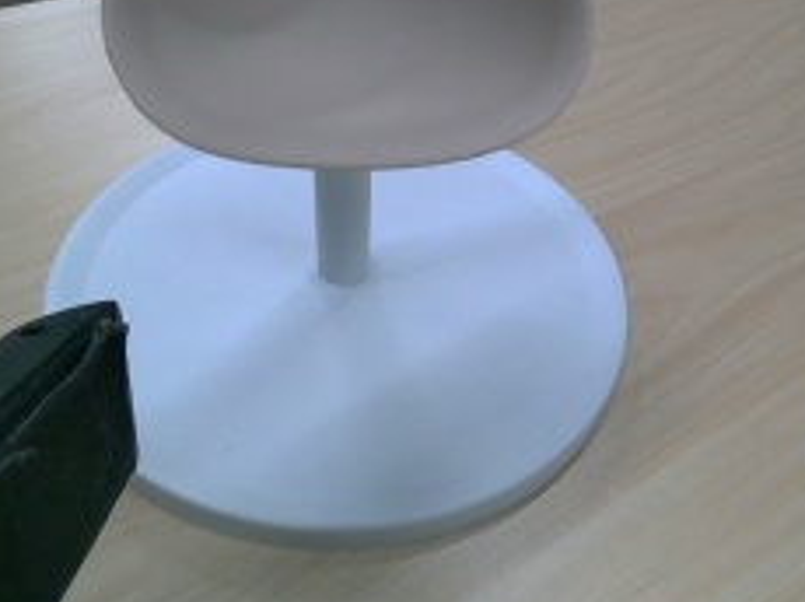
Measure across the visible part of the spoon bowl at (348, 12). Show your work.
Physical span: about 8.7 cm
Edges: (103, 15), (589, 15)
Apparent span = 589 - 103 = 486 px
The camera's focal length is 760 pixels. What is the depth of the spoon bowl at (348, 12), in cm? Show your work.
Depth = focal length * physical span / apparent span = 760 * 8.7 / 486 = 13.6 cm
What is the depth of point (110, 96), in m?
0.363
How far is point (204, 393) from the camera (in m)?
0.233
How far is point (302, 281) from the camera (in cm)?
27.0
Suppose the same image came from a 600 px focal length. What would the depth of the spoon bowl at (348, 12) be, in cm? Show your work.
Depth = focal length * physical span / apparent span = 600 * 8.7 / 486 = 10.7 cm
